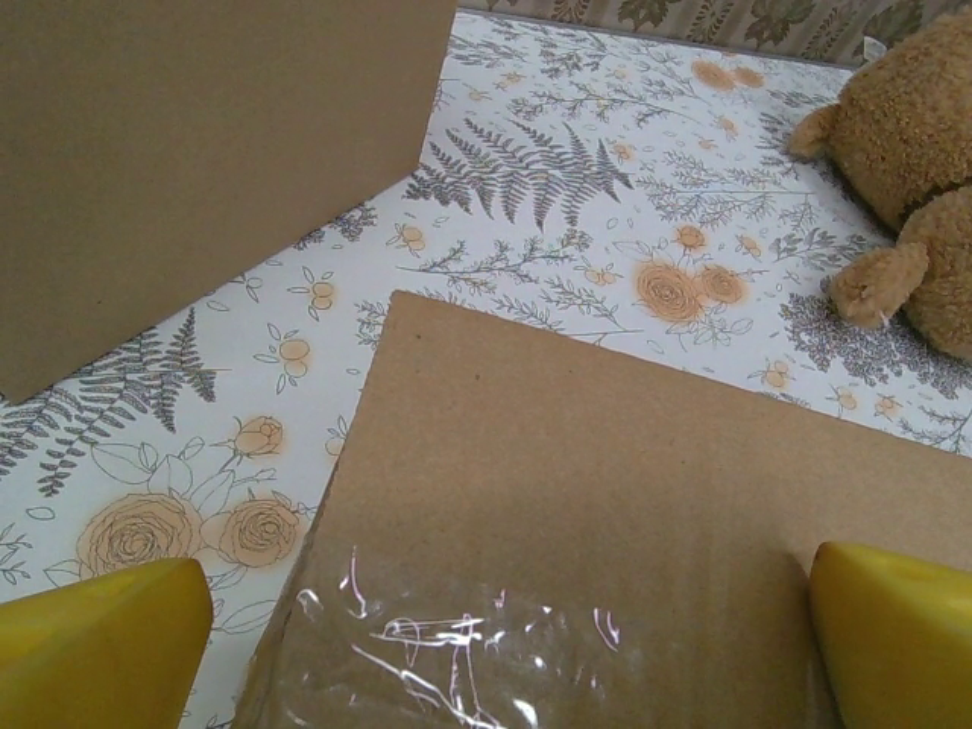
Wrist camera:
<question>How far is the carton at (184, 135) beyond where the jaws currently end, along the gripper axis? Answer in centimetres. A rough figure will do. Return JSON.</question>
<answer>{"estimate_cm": 14}</answer>
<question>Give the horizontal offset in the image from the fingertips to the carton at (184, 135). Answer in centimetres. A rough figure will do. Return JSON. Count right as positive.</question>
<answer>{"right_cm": -11}</answer>
